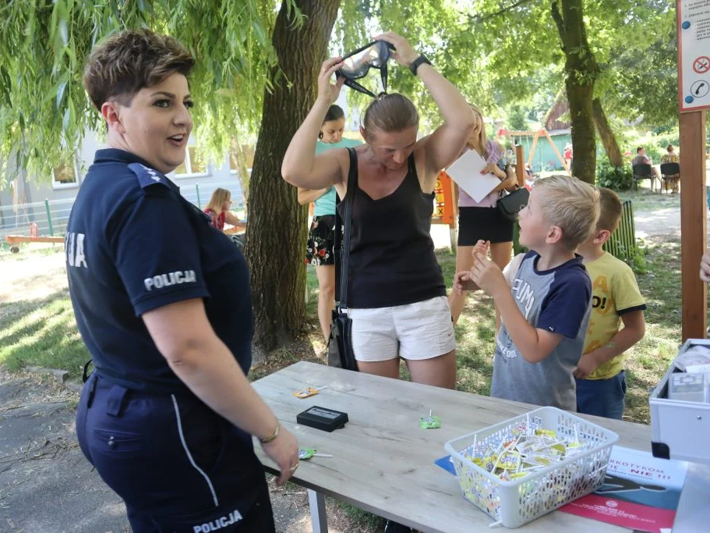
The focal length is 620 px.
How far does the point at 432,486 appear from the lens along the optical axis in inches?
59.7

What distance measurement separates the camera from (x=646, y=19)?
396 inches

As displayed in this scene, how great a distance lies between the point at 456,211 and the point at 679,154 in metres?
6.23

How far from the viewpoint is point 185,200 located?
135 centimetres

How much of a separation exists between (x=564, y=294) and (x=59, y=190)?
1991 cm

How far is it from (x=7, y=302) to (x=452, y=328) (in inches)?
337

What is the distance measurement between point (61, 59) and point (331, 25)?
265 cm

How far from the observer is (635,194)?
19150mm

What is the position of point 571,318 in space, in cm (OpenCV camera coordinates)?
(67, 16, 193)

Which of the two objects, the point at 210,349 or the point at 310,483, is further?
the point at 310,483

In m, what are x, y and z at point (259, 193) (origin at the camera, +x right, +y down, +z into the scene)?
(-0.81, -0.61, 5.21)

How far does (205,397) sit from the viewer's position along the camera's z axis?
4.24ft

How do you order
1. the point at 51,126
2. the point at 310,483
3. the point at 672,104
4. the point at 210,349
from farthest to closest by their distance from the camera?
the point at 672,104, the point at 51,126, the point at 310,483, the point at 210,349

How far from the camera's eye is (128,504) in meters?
1.44

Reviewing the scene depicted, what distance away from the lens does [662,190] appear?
19314 mm

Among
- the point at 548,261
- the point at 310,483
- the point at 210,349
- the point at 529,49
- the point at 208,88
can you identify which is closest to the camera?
the point at 210,349

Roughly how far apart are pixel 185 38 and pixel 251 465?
3.29 metres

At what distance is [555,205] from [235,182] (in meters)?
21.1

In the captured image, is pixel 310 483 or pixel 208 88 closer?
pixel 310 483

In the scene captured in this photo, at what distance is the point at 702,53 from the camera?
2.78 m

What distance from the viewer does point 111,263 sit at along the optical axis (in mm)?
1277

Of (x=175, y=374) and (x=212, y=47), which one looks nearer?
(x=175, y=374)

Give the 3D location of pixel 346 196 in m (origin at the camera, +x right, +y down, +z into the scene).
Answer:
(-0.04, -0.28, 2.51)
